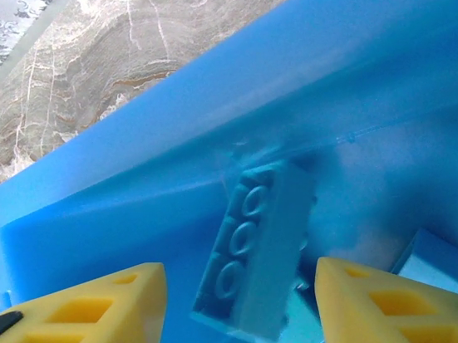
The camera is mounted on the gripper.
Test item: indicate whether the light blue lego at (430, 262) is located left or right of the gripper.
Right.

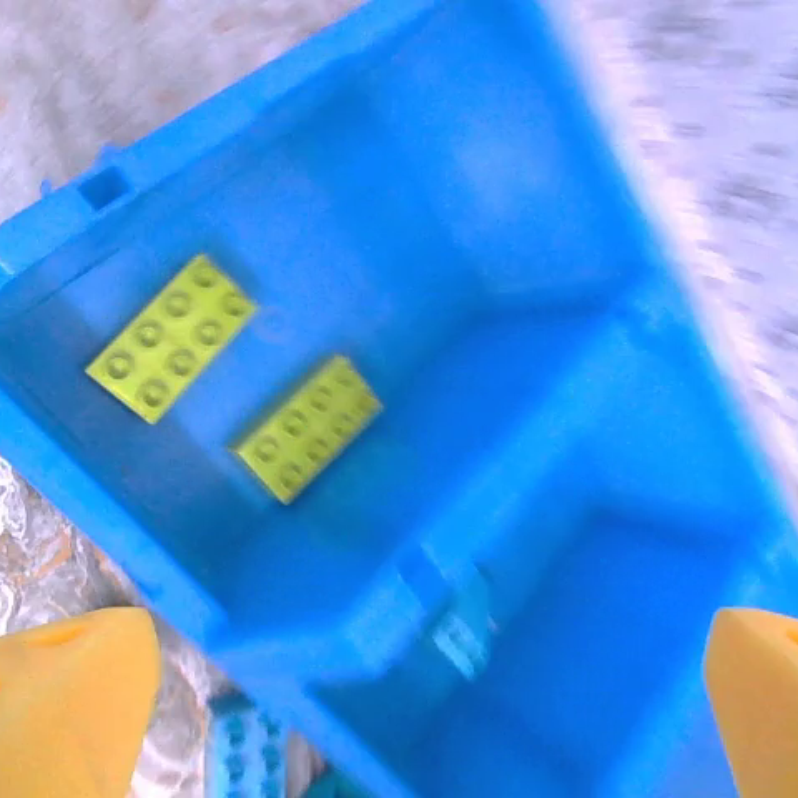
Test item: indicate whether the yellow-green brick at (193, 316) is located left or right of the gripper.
Left.

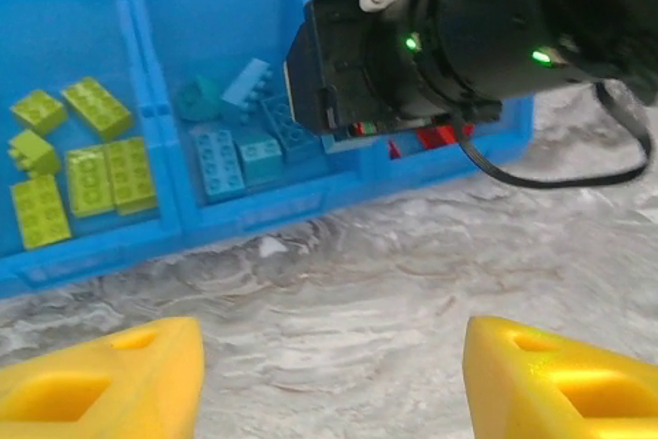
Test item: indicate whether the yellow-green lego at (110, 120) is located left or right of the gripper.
Left.

